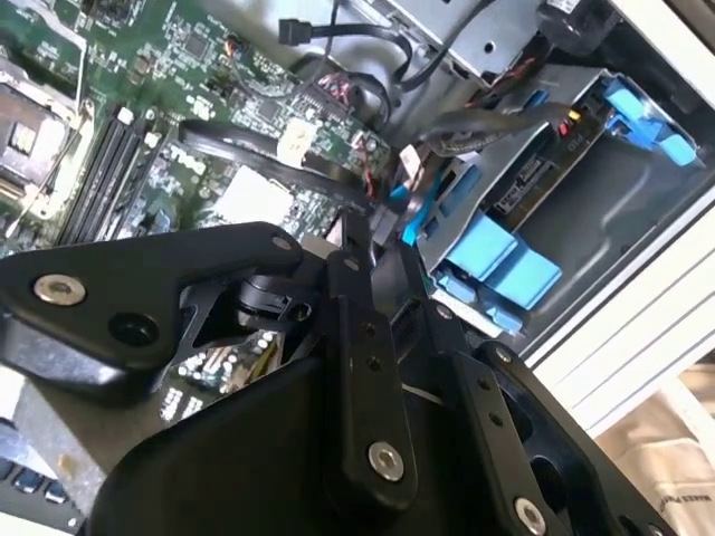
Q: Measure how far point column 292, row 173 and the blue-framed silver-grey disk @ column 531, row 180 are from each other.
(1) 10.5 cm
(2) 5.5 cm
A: 1
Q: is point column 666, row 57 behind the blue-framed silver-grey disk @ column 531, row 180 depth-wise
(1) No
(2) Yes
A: 1
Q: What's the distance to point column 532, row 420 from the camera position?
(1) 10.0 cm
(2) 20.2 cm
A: 1
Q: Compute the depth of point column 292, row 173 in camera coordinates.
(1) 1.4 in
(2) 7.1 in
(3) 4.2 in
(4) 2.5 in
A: 2
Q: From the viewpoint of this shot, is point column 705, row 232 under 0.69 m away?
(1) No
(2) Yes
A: 2
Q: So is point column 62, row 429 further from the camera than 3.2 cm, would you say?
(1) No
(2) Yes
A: 2
